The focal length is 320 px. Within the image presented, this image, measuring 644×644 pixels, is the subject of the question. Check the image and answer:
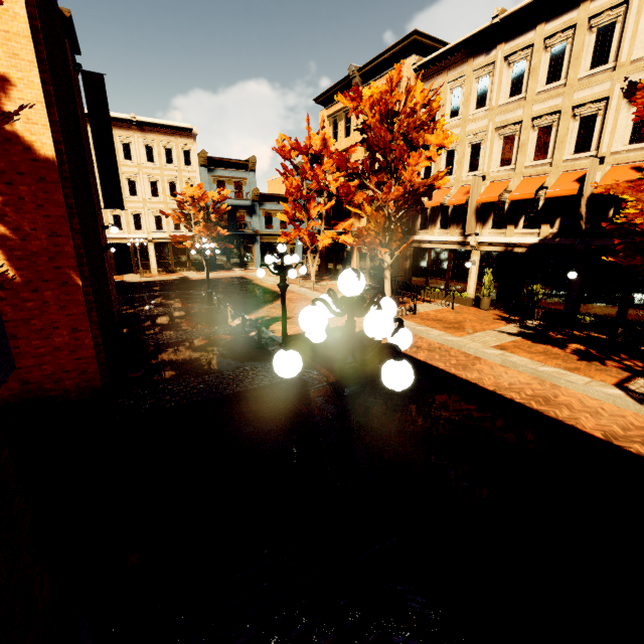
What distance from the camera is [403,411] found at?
25.5 ft

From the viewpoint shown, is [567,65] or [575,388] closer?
[575,388]

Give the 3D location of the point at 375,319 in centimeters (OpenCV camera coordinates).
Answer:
(41, -2, 247)

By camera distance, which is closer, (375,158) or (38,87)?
(38,87)

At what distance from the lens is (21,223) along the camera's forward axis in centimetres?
711

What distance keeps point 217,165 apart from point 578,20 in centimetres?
2854

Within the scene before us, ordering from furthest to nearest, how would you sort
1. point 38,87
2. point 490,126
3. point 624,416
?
point 490,126 → point 624,416 → point 38,87

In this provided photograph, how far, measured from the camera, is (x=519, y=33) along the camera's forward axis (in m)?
14.5

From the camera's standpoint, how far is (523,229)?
15586 mm

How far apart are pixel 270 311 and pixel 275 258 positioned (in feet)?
28.4

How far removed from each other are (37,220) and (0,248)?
0.94m

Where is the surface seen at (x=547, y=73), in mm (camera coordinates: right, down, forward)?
(9789, -10748, 13953)

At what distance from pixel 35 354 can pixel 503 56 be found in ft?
71.5

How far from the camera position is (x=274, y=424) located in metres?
7.01

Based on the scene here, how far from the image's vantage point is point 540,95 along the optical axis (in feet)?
46.9

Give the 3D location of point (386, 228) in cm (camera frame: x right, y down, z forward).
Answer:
(292, -418, 1448)

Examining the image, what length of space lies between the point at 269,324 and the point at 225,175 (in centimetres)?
2436

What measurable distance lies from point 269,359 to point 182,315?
7.80 meters

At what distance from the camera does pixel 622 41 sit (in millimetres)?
11703

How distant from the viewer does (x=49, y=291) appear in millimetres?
7629

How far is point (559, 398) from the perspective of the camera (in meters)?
8.31

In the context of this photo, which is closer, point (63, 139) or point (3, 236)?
point (3, 236)

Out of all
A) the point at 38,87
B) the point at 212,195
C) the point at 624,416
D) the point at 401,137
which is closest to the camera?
the point at 38,87
